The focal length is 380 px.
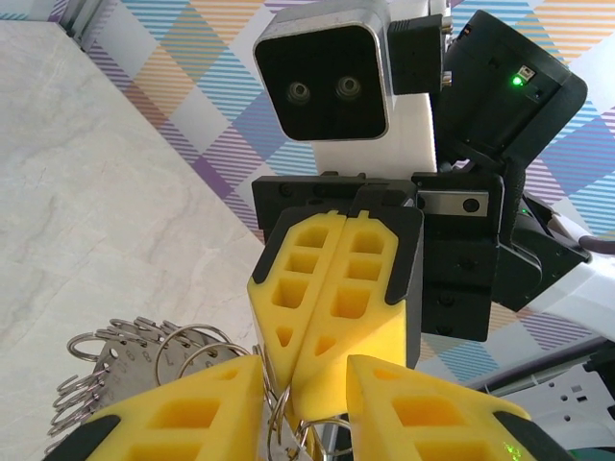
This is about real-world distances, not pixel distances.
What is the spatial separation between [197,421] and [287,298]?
2.07 inches

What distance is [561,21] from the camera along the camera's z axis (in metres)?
0.491

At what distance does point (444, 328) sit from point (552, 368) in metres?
0.719

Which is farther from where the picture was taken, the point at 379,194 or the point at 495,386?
the point at 495,386

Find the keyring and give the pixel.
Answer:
(131,336)

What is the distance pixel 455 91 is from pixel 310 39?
108 millimetres

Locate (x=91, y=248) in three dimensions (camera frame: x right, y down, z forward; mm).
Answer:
(-238, 19, 425)

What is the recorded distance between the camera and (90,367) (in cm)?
35.5

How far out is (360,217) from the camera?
0.432 ft

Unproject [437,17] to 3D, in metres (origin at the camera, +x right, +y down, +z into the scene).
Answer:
(0.041, -0.065, 0.114)

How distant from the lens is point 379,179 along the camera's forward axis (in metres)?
0.154

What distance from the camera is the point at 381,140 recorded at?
0.150m

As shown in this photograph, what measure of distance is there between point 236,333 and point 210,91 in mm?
411

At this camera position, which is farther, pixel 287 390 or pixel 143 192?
pixel 143 192

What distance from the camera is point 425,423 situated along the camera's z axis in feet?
0.238

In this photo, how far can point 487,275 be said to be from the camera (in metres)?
0.148

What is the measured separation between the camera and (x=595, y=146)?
1.792ft

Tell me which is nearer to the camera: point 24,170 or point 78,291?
point 78,291
